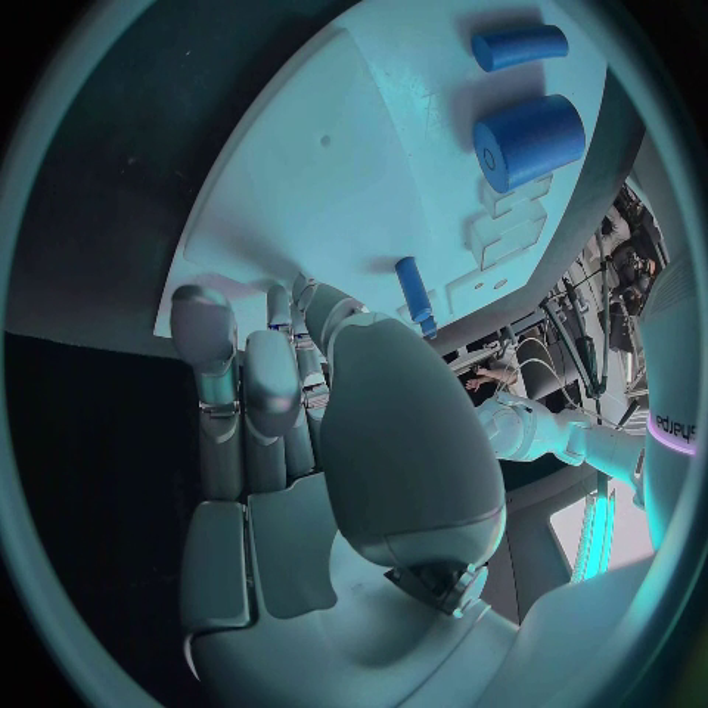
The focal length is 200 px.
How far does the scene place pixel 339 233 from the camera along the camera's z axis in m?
0.111

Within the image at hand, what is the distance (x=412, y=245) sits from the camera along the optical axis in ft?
0.441

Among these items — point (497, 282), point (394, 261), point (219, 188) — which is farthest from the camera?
point (497, 282)

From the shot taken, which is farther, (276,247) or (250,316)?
(250,316)

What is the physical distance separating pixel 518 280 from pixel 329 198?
34.7 cm

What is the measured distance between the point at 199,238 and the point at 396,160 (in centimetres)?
10.5

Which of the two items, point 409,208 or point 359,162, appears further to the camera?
point 409,208

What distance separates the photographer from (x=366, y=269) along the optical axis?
146mm

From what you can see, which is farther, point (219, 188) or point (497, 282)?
point (497, 282)

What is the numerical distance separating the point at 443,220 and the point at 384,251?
53mm

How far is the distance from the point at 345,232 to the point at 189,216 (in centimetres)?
9.3

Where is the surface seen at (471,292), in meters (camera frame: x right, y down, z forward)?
(0.172, -0.068, 0.242)

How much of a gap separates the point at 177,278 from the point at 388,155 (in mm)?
156

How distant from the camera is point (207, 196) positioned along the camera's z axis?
0.217 feet

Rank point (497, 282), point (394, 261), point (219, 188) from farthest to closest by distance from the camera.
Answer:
point (497, 282) → point (394, 261) → point (219, 188)

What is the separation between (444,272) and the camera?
7.62 inches

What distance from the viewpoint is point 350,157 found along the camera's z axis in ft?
0.236

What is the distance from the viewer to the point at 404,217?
4.42 inches

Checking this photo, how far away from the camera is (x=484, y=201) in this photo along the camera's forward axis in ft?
0.367

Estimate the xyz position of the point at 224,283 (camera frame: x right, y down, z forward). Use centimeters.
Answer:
(-9.4, -4.2, 13.0)

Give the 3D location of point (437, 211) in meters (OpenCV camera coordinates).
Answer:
(0.064, -0.081, 0.120)

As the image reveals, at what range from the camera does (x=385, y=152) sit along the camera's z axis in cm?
7.4

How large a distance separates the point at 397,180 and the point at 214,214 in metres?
0.093
